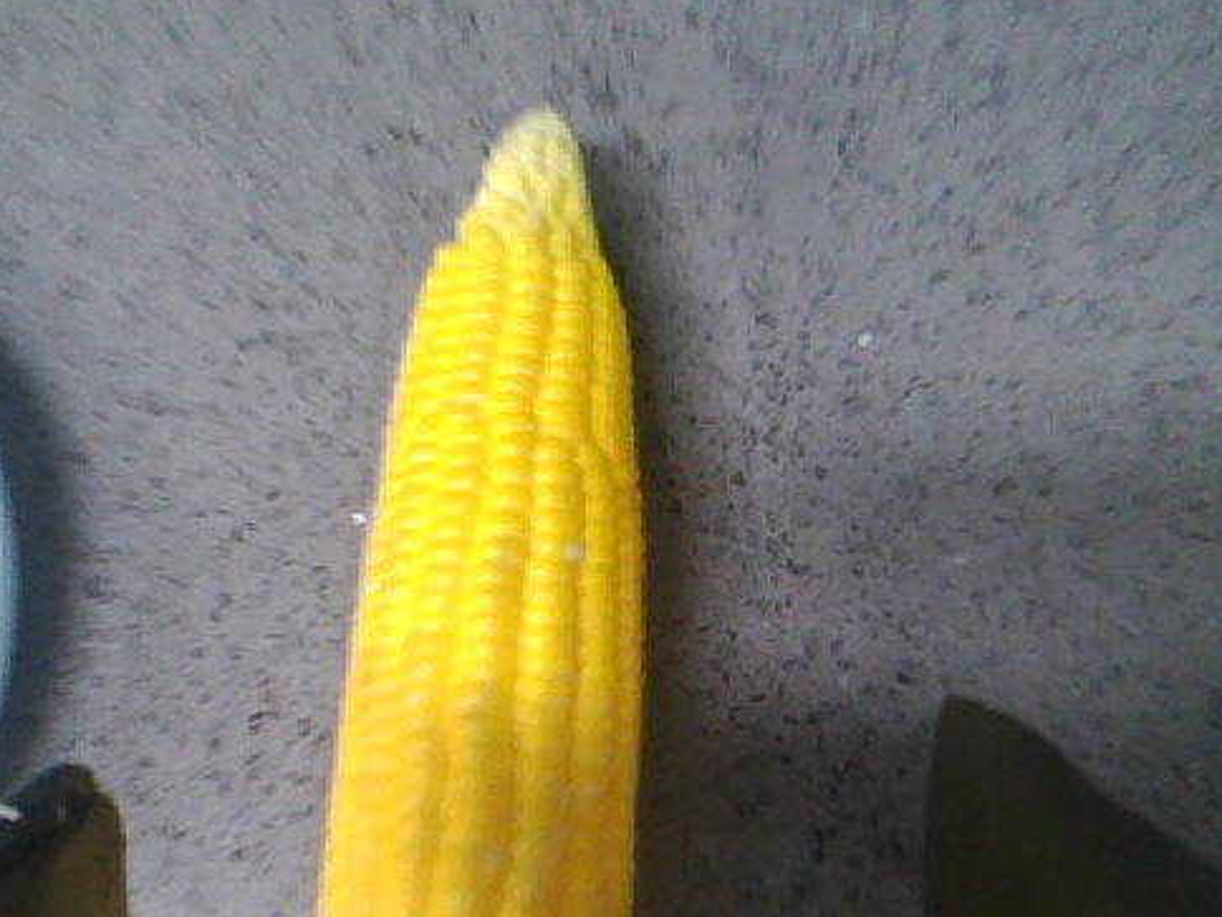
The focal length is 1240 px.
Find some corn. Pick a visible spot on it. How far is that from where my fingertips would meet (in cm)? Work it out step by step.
Where the fingertips would meet: pixel (541, 847), depth ≈ 11.7 cm
Corn: pixel (480, 814), depth ≈ 17.6 cm
Forward = object depth - fingertip depth = 17.6 - 11.7 = 5.9 cm
Right of the fingertips ≈ -0.7 cm
Down from the fingertips ≈ 1.2 cm
Straight-line distance = √(forward² + right² + down²) = √(5.9² + (-0.7)² + 1.2²) = 6.1 cm
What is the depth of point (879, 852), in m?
0.209
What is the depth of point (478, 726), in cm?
18.0
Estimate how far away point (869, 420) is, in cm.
22.9
